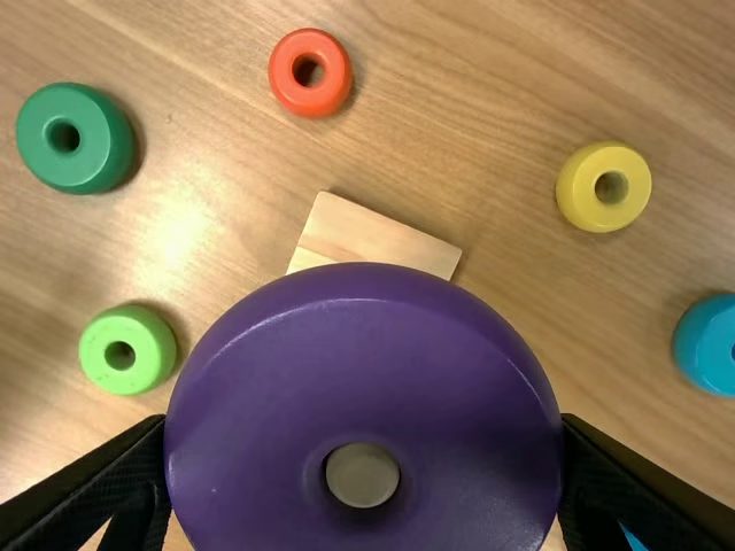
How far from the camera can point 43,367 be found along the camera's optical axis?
0.275 metres

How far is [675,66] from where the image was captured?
0.243 meters

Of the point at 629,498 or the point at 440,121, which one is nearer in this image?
the point at 629,498

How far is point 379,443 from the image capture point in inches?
3.02

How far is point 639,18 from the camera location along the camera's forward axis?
239 millimetres

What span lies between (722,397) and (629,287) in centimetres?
9.7

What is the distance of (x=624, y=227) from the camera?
259mm

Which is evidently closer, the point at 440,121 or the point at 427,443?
the point at 427,443

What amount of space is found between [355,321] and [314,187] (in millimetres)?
194

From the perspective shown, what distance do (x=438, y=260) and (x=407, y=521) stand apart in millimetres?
174

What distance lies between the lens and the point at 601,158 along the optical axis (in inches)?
9.15

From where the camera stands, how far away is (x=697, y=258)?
262mm

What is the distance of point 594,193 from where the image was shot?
0.237 metres

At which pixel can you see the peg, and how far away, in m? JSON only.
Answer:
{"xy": [364, 475], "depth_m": 0.078}

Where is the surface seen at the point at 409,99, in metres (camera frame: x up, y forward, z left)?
(0.099, 0.247, -0.027)

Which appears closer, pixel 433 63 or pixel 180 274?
pixel 433 63

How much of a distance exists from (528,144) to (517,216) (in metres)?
0.041

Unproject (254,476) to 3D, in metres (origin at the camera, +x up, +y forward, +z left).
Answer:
(-0.035, 0.078, 0.019)
